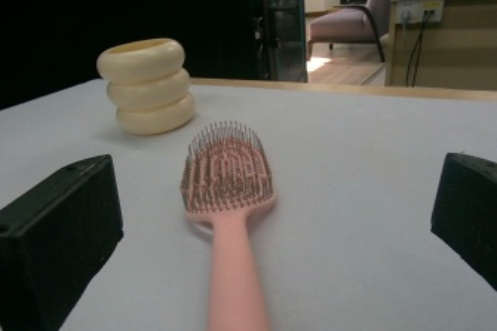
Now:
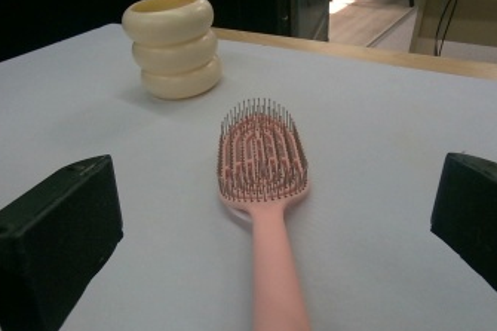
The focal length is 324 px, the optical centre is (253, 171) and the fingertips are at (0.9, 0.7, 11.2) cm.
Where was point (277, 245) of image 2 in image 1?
[236, 249]
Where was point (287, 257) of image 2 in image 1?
[246, 258]
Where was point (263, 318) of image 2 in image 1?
[217, 316]
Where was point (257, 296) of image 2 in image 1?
[213, 296]
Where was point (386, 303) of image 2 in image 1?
[358, 303]
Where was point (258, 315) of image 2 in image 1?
[213, 314]
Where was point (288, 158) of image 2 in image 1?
[254, 172]
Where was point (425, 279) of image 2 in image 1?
[400, 279]
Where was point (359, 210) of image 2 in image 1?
[328, 217]
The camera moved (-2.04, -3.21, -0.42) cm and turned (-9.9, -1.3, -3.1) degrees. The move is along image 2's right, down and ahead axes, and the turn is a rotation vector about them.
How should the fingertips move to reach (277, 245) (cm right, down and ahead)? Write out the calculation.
Match in image 1: (236, 249)
Lens distortion: small
Corrected for the turn = (236, 249) rotated by (9.9, 1.3, 3.1) degrees = (241, 191)
Shift in y = 191 - 245 = -54 px
Pixels from centre = 191 - 171 = 20 px
Depth = (focal length * move down - pixels from centre * move ahead) / shift = (324 * (-3.21) - 20 * (-0.42)) / (-54) = (-1040.04 - (-8.4)) / (-54) = -1031.64 / (-54) = 19.1 cm
Right of the camera = (x - centre x) * depth / focal length = (277 - 253) * 19.1 / 324 = 1.4 cm
Down from the camera = (y - centre y) * depth / focal length = (245 - 171) * 19.1 / 324 = 4.4 cm
Offset = (right, down, depth) - fingertips = (1.4, 4.4, 19.1) - (0.9, 0.7, 11.2) = (0.5, 3.7, 7.9) cm
Between the fingers? no
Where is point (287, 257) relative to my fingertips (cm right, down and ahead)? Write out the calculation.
Match in image 1: (246, 258)
Lens distortion: small
Corrected for the turn = (246, 258) rotated by (9.9, 1.3, 3.1) degrees = (250, 200)
Shift in y = 200 - 257 = -57 px
Pixels from centre = 200 - 171 = 29 px
Depth = (focal length * move down - pixels from centre * move ahead) / shift = (324 * (-3.21) - 29 * (-0.42)) / (-57) = (-1040.04 - (-12.18)) / (-57) = -1027.86 / (-57) = 18.0 cm
Right of the camera = (x - centre x) * depth / focal length = (287 - 253) * 18.0 / 324 = 1.9 cm
Down from the camera = (y - centre y) * depth / focal length = (257 - 171) * 18.0 / 324 = 4.8 cm
Offset = (right, down, depth) - fingertips = (1.9, 4.8, 18.0) - (0.9, 0.7, 11.2) = (1.0, 4.1, 6.8) cm
Between the fingers? no
